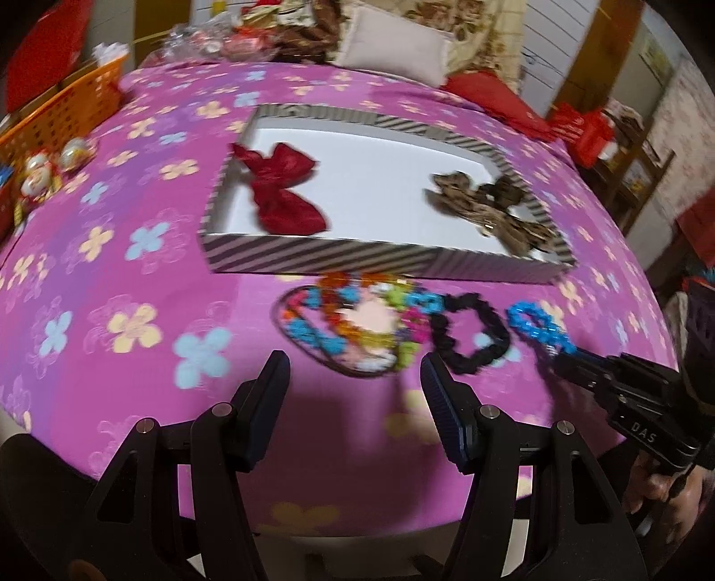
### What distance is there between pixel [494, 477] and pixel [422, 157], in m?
0.344

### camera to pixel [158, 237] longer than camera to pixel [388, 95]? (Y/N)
N

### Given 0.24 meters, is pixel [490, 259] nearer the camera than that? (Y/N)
Y

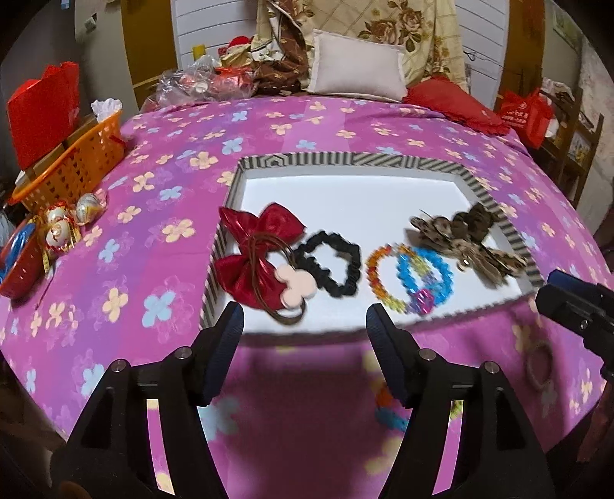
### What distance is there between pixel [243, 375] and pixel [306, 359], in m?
0.048

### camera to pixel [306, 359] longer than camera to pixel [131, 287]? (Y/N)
N

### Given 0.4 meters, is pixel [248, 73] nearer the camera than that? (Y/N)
N

